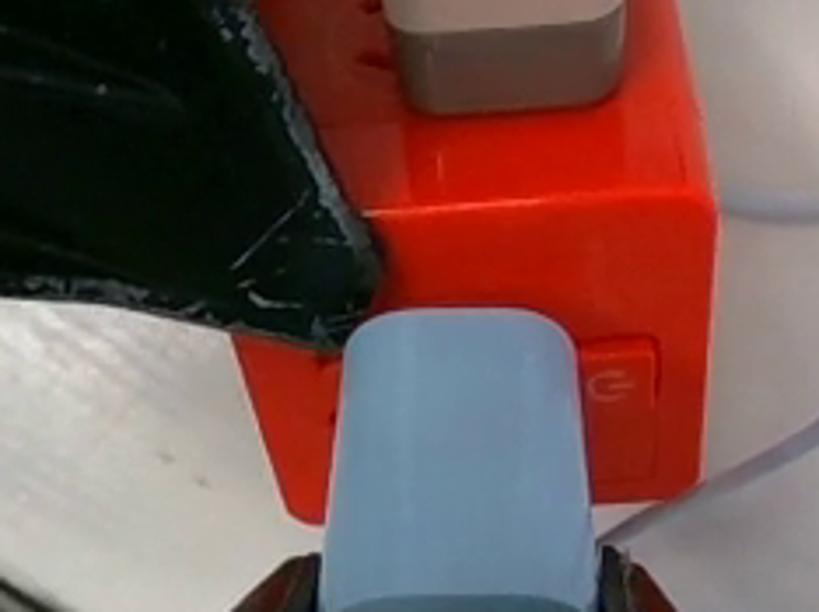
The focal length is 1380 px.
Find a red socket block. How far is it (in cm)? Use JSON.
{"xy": [572, 215], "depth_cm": 15.0}
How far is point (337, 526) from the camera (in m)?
0.132
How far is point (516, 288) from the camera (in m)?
0.155
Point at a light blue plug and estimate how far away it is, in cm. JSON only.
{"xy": [463, 564], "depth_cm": 12.5}
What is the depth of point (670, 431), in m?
0.169
